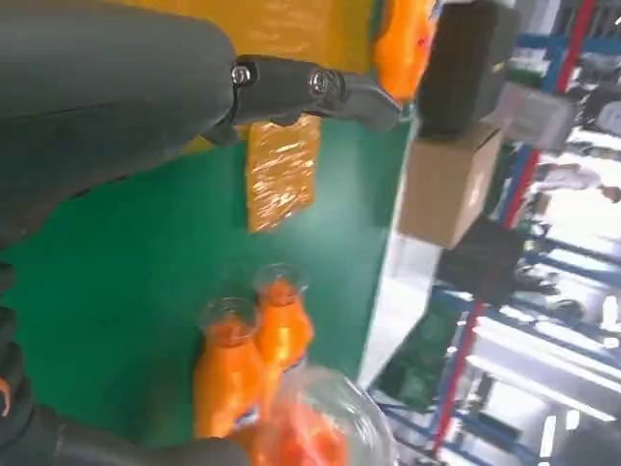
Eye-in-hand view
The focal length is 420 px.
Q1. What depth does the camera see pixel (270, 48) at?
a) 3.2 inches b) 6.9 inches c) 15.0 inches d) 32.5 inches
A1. c)

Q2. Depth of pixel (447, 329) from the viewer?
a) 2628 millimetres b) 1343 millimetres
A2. a)

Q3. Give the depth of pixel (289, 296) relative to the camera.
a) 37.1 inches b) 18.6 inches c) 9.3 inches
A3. b)

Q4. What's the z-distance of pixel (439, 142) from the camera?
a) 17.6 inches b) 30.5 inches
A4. b)

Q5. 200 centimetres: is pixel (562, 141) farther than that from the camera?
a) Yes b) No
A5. b)

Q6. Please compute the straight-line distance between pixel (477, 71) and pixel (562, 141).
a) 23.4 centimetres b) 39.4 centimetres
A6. b)

